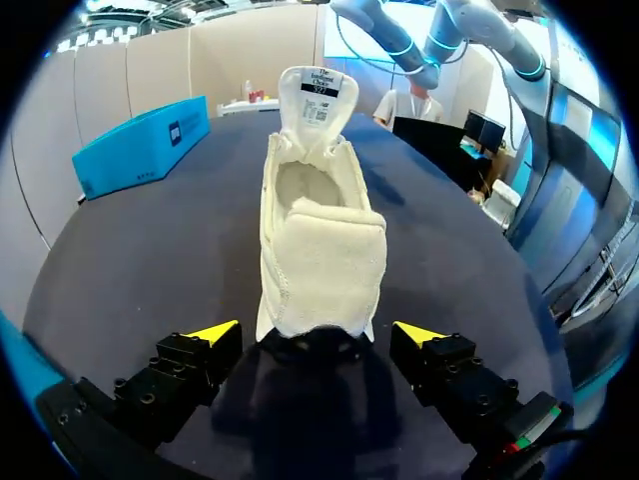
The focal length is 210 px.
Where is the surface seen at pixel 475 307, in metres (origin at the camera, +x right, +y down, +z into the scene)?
(0.175, 0.069, 0.178)

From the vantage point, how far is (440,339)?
7.4cm

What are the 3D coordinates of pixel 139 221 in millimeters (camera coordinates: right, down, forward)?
(-281, -37, 243)

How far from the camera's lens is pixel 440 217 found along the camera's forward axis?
0.29 meters

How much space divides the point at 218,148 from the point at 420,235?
1.595ft

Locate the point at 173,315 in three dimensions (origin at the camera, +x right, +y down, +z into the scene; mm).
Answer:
(-134, 66, 155)

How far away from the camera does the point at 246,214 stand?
0.26 metres

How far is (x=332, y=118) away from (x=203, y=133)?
56.5 centimetres

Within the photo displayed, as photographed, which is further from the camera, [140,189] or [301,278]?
[140,189]

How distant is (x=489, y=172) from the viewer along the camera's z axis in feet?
5.58

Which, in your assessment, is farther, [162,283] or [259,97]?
[259,97]

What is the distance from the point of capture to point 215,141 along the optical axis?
0.49 m

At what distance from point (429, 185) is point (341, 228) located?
0.39m

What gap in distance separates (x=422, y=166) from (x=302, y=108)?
376 mm

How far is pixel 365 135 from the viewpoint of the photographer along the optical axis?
0.57 m

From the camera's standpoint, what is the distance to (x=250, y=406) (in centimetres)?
11.4

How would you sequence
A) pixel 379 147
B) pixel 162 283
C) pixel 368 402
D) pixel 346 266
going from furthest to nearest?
1. pixel 379 147
2. pixel 162 283
3. pixel 368 402
4. pixel 346 266

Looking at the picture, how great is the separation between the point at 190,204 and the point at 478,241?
0.45 m

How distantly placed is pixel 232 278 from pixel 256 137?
0.46 m

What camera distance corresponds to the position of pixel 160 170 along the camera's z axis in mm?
326

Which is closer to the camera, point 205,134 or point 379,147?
point 379,147

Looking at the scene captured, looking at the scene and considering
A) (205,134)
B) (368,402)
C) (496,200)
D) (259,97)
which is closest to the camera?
(368,402)

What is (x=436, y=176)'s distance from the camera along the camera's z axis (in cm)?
40.5
